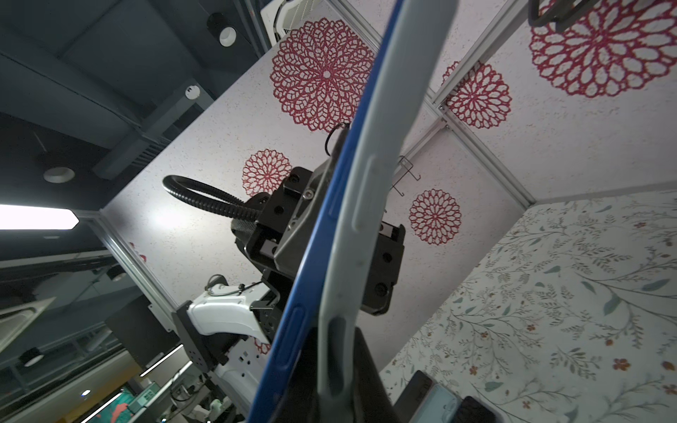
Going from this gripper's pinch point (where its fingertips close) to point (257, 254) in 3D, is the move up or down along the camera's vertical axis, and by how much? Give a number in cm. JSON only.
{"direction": "up", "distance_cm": 2.0}

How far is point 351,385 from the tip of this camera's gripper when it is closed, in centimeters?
3.1

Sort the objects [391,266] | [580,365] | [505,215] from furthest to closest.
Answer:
1. [505,215]
2. [580,365]
3. [391,266]

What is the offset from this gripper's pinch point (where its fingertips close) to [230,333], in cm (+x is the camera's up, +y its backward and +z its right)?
(-16.2, -32.5, -18.9)

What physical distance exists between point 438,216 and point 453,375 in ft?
1.41

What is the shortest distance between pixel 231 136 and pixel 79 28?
8.133 ft

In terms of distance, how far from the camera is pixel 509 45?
0.51m

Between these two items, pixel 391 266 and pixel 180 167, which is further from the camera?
pixel 180 167

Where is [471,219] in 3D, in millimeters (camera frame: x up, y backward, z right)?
(-43, -774, 443)

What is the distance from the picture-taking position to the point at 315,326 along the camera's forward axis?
0.07 metres

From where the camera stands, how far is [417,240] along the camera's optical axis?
0.77 m

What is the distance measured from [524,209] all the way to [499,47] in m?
0.49

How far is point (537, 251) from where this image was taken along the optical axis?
55.0cm

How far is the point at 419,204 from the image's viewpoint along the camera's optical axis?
77.6cm

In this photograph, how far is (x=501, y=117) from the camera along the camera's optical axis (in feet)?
2.11

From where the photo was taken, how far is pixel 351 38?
822mm

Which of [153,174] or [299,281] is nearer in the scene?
[299,281]

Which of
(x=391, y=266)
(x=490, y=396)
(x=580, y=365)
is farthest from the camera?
(x=490, y=396)

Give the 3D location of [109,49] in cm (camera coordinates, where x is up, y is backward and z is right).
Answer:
(137.1, -220.7, -212.8)

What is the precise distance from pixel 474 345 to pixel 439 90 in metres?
0.63

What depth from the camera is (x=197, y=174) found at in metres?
0.78

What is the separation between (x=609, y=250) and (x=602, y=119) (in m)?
0.24

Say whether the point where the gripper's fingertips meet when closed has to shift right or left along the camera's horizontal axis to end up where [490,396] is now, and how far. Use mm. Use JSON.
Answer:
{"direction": "right", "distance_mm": 253}

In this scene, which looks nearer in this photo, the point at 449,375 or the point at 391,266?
the point at 391,266

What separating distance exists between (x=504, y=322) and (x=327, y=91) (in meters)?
0.77

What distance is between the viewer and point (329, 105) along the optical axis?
2.632 ft

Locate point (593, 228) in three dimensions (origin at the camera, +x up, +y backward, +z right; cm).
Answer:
(-4.3, -47.6, 52.0)
